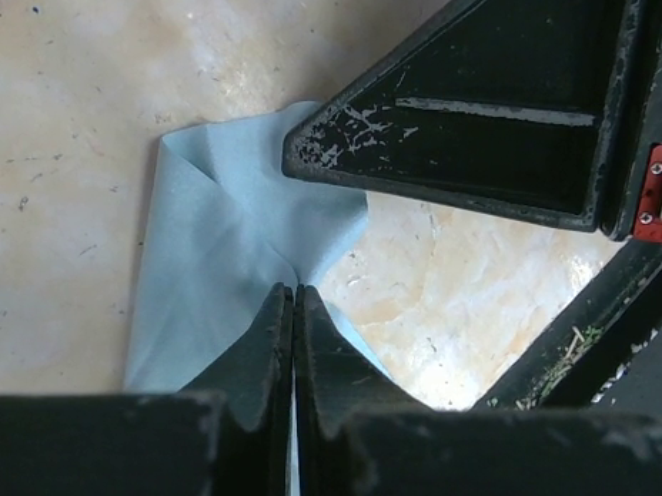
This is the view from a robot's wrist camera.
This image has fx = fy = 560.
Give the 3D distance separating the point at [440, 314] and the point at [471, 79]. The real-world distance between the point at [440, 314] and the point at [471, 79] is approximately 8.9 centimetres.
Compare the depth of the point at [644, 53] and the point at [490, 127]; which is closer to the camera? Checking the point at [644, 53] against the point at [490, 127], the one with less depth is the point at [644, 53].
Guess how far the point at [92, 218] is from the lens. The depth at the point at [92, 218] is 14.3 centimetres.
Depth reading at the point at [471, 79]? Relative to the camera, the point at [471, 79] sits at a depth of 13.7 centimetres.
